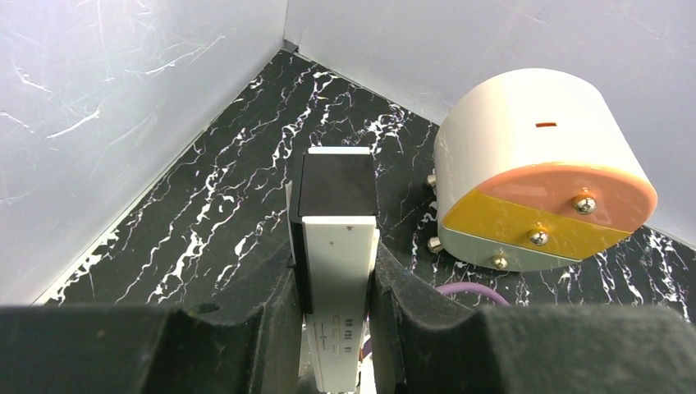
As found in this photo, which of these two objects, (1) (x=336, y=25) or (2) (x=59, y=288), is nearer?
(2) (x=59, y=288)

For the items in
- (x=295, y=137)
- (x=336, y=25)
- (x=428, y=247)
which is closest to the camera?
(x=428, y=247)

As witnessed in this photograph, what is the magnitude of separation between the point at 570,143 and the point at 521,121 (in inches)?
2.24

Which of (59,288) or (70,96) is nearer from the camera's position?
(70,96)

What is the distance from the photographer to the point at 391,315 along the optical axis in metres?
0.07

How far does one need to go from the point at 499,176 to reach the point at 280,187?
31.1 cm

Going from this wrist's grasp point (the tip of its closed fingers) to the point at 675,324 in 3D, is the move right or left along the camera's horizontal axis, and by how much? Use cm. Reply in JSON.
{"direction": "right", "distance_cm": 3.4}

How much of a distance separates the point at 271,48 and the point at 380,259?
2.265 ft

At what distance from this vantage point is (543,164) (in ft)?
1.19

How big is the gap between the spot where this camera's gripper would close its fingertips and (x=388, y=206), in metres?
0.44

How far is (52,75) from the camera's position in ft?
0.99

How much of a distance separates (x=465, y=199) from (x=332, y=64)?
0.46 m

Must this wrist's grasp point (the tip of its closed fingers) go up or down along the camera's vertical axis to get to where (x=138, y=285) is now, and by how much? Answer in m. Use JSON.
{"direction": "down", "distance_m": 0.084}

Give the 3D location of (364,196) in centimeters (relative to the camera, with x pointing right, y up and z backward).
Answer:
(0.6, 0.1, -9.5)

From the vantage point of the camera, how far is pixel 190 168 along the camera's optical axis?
0.52 m

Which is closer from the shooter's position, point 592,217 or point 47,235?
point 47,235

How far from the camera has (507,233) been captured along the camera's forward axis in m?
0.45

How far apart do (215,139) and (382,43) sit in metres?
0.36

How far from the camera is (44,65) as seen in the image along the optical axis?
293 millimetres

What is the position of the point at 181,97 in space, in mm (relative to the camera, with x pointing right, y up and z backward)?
(-225, 145, -497)

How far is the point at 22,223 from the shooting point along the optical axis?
1.126 ft

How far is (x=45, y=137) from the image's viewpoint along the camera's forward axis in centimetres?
32.4

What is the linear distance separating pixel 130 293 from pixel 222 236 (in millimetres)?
124

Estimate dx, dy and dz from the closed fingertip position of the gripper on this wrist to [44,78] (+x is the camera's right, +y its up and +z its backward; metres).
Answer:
(-0.250, 0.121, -0.148)

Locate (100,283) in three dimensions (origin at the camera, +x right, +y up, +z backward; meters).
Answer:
(-0.282, -0.097, -0.411)

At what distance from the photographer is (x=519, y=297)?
1.806ft

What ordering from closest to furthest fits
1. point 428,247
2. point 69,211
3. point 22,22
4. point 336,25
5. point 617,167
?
point 22,22 < point 617,167 < point 69,211 < point 428,247 < point 336,25
